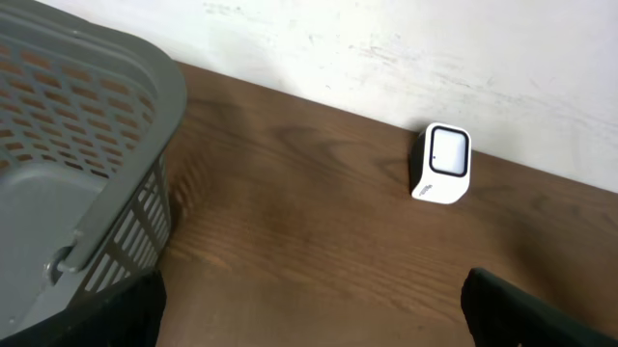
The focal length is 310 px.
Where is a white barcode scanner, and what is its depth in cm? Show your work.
Pixel: (440, 153)
Edges: (437, 202), (443, 123)
Apparent span = √((443 - 437)² + (202 - 123)²) = 79 px
True span ≈ 14.0 cm
Depth = focal length × true span / apparent span = 310 × 14.0 / 79 = 54.9 cm
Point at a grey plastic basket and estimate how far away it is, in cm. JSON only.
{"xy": [93, 93], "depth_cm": 33.4}
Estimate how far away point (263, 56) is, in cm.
56.8
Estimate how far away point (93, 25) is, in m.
0.264
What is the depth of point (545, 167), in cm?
66.3
